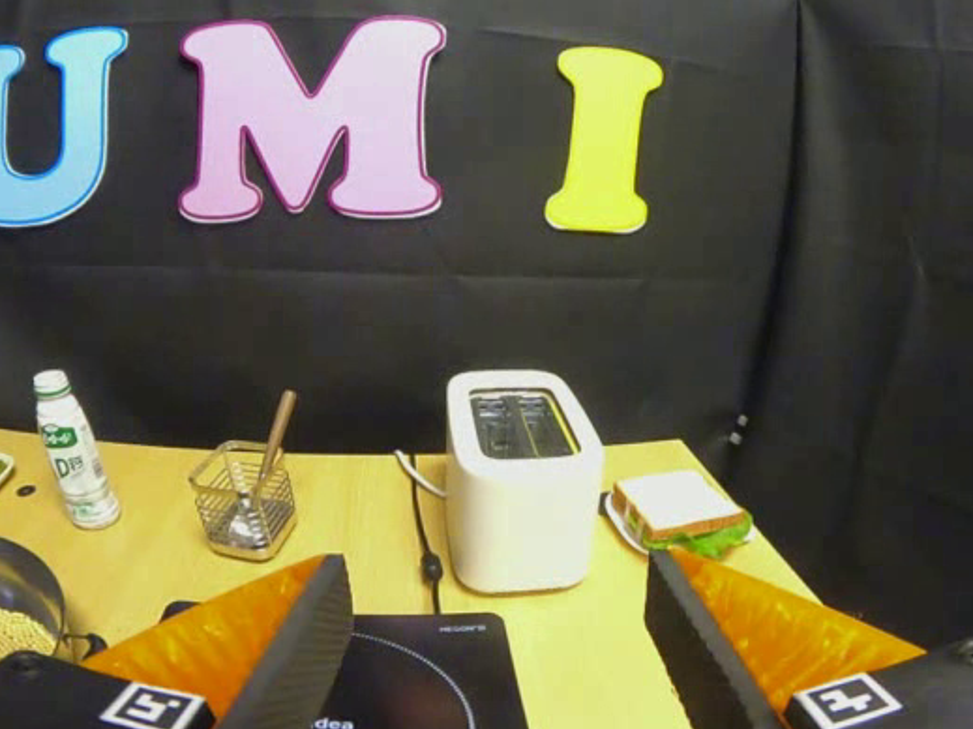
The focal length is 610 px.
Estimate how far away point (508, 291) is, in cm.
91.2
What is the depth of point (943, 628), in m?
0.62
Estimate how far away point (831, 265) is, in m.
0.91
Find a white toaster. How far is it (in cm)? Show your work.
Position in the image: (522, 484)
Endpoints: (447, 480), (600, 480)
Apparent size = 600 - 447 = 153 px
Actual size ≈ 12.5 cm
Depth = focal length · actual size / apparent size = 610 · 12.5 / 153 = 49.8 cm
